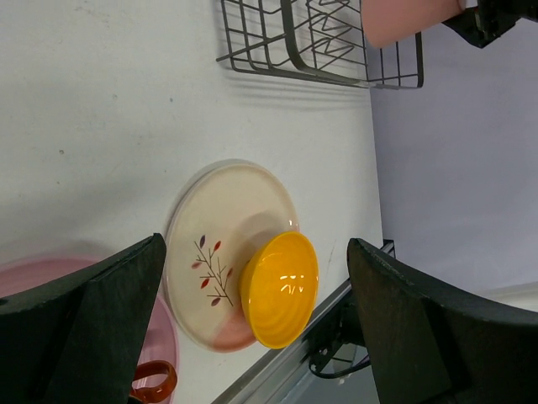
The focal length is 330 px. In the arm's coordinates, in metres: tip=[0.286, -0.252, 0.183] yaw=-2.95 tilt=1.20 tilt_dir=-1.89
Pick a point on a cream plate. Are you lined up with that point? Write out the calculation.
Cream plate: at (238, 206)
Going straight down, the gripper lands at: (90, 233)
Offset right in the image ≈ 0.157 m
Offset up in the image ≈ 0.030 m
Image right, in the arm's axes = (cos(yaw), sin(yaw)) = (cos(-2.95), sin(-2.95)) = (-0.982, -0.190)
Image up, in the arm's axes = (-sin(yaw), cos(yaw)) = (0.190, -0.982)
Move = offset right · image right + offset up · image up = 0.157 · (-0.982, -0.190) + 0.030 · (0.190, -0.982) = (-0.148, -0.059) m
Target = tip + move = (0.286, -0.252) + (-0.148, -0.059) = (0.138, -0.311) m
Distance to move = √((-0.148)² + (-0.059)²) = 0.159 m
Lined up (within 0.02 m)? 0.159 ≥ 0.02, so no
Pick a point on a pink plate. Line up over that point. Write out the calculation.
Pink plate: at (23, 275)
Going straight down, the gripper lands at: (90, 233)
Offset right in the image ≈ -0.047 m
Offset up in the image ≈ -0.026 m
Image right, in the arm's axes = (cos(yaw), sin(yaw)) = (cos(-2.95), sin(-2.95)) = (-0.982, -0.190)
Image up, in the arm's axes = (-sin(yaw), cos(yaw)) = (0.190, -0.982)
Move = offset right · image right + offset up · image up = -0.047 · (-0.982, -0.190) + (-0.026) · (0.190, -0.982) = (0.041, 0.034) m
Target = tip + move = (0.286, -0.252) + (0.041, 0.034) = (0.327, -0.218) m
Distance to move = √(0.041² + 0.034²) = 0.053 m
Already lined up (within 0.02 m)? 0.053 ≥ 0.02, so no
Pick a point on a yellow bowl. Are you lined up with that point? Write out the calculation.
Yellow bowl: at (279, 278)
Going straight down, the gripper lands at: (90, 233)
Offset right in the image ≈ 0.206 m
Offset up in the image ≈ -0.053 m
Image right, in the arm's axes = (cos(yaw), sin(yaw)) = (cos(-2.95), sin(-2.95)) = (-0.982, -0.190)
Image up, in the arm's axes = (-sin(yaw), cos(yaw)) = (0.190, -0.982)
Move = offset right · image right + offset up · image up = 0.206 · (-0.982, -0.190) + (-0.053) · (0.190, -0.982) = (-0.212, 0.013) m
Target = tip + move = (0.286, -0.252) + (-0.212, 0.013) = (0.074, -0.239) m
Distance to move = √((-0.212)² + 0.013²) = 0.212 m
Lined up (within 0.02 m)? 0.212 ≥ 0.02, so no
